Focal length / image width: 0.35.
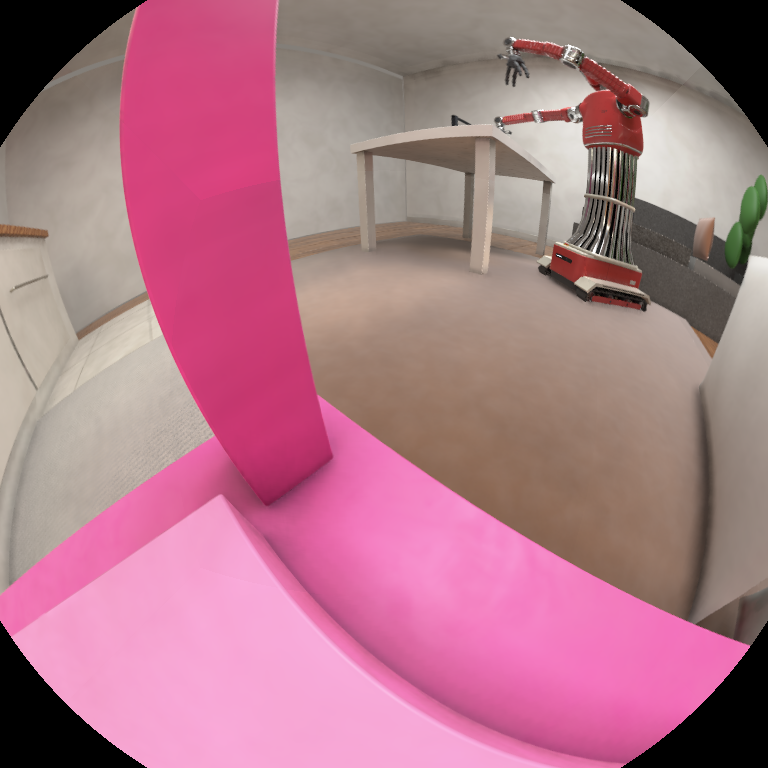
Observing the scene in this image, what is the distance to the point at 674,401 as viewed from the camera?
17.44 inches

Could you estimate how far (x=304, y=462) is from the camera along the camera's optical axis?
15.2cm

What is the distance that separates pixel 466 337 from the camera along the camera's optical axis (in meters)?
0.685

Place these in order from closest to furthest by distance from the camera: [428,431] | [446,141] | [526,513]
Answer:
[526,513] < [428,431] < [446,141]

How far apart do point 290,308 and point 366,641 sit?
0.507ft

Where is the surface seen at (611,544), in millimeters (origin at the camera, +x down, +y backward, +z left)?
(228, -241, -324)

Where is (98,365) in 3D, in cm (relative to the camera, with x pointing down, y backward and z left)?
(-8.3, -73.1, 127.9)

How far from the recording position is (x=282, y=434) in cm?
13.1

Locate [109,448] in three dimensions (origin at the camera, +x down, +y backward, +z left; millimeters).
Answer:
(150, -387, 638)

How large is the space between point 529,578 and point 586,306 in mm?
1234

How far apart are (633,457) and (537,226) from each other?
11.220 ft

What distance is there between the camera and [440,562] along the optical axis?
11.7cm

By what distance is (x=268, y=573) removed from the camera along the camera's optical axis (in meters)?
0.073

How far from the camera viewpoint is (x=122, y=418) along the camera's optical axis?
0.465 m

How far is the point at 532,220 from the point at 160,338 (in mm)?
3782

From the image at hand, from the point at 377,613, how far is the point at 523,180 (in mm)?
3893

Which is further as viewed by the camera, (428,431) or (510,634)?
(428,431)

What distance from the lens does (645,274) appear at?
1.149m

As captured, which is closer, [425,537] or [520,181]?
[425,537]

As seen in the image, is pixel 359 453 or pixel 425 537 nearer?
pixel 425 537

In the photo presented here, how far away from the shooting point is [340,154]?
8.629 feet

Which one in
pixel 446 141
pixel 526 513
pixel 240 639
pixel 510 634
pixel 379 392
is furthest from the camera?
pixel 446 141

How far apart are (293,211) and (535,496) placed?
3472mm
